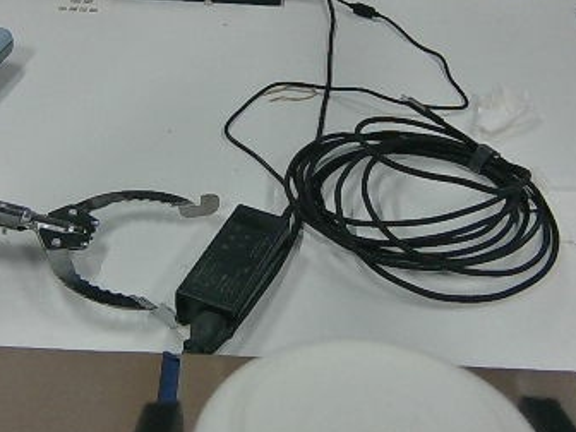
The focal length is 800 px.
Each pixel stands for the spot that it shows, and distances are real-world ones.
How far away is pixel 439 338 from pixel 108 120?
0.377 metres

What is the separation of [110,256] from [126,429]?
0.222 meters

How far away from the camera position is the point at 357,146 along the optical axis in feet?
2.436

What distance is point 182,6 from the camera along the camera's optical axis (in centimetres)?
95.1

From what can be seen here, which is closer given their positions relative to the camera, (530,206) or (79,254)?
(79,254)

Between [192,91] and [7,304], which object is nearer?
[7,304]

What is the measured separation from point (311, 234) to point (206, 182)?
4.28 inches

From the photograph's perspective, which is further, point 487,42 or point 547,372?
point 487,42

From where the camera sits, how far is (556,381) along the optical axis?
46.0 centimetres

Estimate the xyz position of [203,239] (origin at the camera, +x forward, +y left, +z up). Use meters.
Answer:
(0.644, 0.068, -0.018)

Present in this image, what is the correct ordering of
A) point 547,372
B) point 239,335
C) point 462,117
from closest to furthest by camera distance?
point 547,372 → point 239,335 → point 462,117

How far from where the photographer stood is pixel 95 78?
81.4 centimetres

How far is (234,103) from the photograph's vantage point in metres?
0.794

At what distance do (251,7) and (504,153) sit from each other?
37.7 cm

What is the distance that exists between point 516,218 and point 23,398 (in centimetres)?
42.1

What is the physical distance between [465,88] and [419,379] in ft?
2.412

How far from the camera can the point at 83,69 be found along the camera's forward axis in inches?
32.57

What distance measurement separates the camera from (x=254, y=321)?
582 mm

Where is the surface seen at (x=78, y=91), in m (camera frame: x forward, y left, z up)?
(0.795, 0.211, 0.125)

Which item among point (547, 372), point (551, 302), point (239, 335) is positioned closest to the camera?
point (547, 372)

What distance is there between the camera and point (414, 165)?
0.731m

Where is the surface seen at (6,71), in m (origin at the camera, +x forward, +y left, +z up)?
(0.816, 0.292, 0.150)

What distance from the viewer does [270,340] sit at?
57.0cm
